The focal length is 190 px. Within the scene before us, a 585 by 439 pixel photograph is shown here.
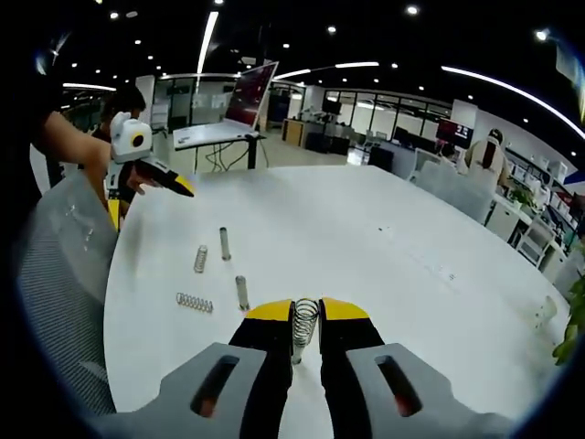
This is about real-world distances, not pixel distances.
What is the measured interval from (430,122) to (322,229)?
216.55 inches

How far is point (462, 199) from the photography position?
0.740 metres

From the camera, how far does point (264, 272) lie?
0.294 metres

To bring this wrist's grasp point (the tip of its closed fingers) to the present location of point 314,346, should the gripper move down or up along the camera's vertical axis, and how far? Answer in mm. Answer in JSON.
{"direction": "down", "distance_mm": 93}

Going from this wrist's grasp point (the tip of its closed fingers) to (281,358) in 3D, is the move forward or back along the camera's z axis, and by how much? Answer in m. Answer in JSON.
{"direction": "back", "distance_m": 0.068}

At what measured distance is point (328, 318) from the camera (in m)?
0.085

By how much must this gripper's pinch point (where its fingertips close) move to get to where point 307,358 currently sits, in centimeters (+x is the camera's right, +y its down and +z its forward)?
(0.5, 10.1, 5.4)

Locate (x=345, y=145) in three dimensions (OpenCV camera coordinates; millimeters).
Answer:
(1203, -1882, 4819)

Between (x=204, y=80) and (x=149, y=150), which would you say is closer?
(x=149, y=150)

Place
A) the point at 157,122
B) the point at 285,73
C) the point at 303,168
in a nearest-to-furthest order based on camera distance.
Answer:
the point at 303,168
the point at 157,122
the point at 285,73

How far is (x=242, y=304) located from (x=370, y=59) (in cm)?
495.6

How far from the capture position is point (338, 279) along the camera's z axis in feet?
0.986

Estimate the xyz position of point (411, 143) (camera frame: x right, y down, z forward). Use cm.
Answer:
(277.6, -182.9, 399.6)

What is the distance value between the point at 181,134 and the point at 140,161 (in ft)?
1.185

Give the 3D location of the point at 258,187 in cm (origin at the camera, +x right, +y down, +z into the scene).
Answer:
(-12.8, -9.3, 58.8)

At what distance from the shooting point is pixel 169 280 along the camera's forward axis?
0.781 feet

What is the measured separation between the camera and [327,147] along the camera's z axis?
15.619 ft

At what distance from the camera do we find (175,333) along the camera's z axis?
0.560 ft

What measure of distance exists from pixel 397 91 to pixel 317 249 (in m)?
5.906

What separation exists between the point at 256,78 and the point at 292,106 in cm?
563.3

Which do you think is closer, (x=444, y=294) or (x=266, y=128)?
(x=444, y=294)

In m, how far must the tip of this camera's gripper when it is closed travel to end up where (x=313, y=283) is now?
0.167

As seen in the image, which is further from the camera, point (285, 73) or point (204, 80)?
point (285, 73)

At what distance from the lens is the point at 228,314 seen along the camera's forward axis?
21.8 cm

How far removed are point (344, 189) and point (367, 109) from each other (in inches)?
220.38

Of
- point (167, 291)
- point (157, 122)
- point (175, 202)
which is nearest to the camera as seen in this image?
point (167, 291)

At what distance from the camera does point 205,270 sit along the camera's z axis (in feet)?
0.897
